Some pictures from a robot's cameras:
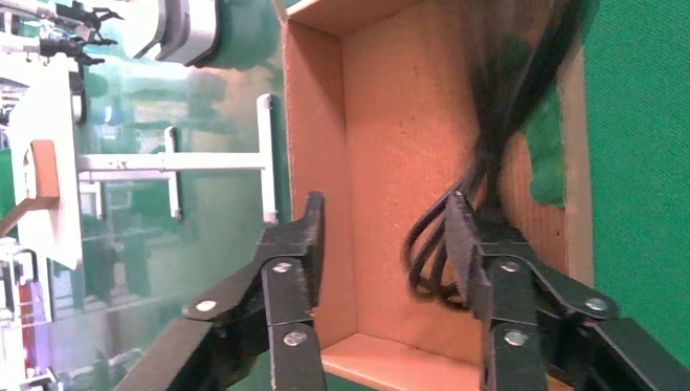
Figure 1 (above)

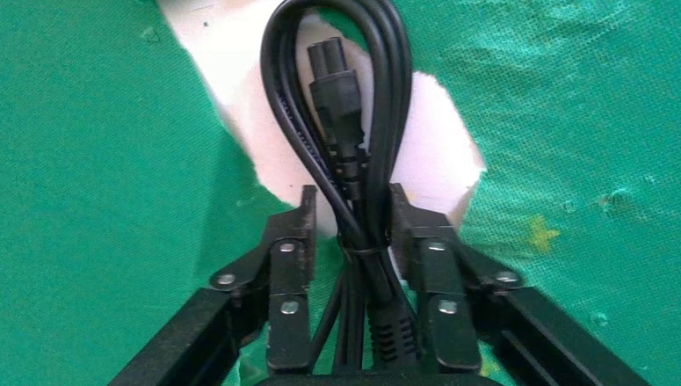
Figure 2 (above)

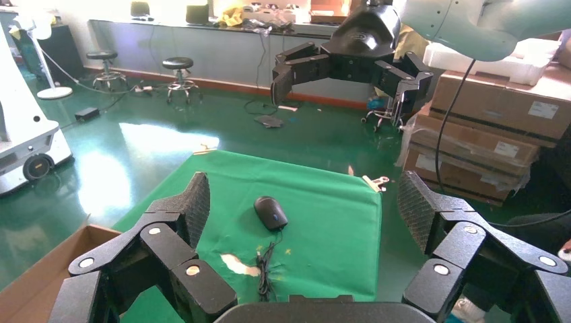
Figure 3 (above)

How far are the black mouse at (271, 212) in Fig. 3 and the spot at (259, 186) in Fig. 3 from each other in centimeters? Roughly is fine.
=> 14
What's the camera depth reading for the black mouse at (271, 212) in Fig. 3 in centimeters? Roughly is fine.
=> 68
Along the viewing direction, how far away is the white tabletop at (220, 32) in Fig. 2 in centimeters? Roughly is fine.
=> 17
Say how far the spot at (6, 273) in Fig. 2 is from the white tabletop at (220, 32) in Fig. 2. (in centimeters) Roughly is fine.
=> 22
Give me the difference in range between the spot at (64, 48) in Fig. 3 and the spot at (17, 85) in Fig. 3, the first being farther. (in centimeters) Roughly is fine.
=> 181
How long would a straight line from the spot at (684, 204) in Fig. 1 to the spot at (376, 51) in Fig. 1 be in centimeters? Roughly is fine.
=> 20
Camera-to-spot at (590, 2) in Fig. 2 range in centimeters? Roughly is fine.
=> 14
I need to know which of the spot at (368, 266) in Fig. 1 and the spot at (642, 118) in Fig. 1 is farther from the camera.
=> spot at (368, 266) in Fig. 1
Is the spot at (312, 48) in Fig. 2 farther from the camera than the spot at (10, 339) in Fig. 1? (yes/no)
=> no
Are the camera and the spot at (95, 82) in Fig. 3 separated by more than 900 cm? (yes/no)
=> no
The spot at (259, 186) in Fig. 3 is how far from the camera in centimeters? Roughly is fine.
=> 80
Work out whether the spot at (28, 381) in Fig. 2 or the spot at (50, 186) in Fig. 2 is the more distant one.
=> spot at (28, 381) in Fig. 2
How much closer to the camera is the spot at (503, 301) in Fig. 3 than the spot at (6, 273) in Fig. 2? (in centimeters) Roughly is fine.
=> 14
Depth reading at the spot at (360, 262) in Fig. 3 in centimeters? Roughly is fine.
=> 61
